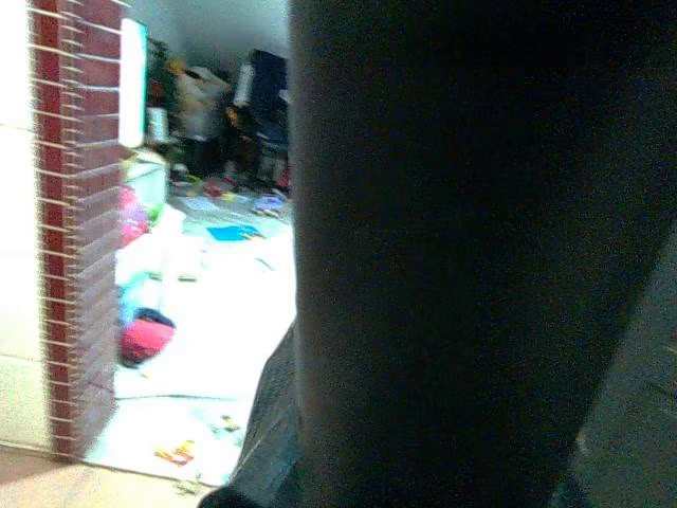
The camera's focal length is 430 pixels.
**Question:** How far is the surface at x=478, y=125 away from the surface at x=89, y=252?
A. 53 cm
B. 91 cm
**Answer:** B

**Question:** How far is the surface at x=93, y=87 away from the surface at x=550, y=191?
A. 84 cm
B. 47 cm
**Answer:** A

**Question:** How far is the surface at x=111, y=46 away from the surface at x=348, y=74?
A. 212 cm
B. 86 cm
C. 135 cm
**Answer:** B

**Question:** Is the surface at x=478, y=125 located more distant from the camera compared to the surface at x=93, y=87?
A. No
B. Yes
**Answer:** A

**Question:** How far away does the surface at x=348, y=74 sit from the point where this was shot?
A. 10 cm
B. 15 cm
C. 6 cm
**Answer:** C

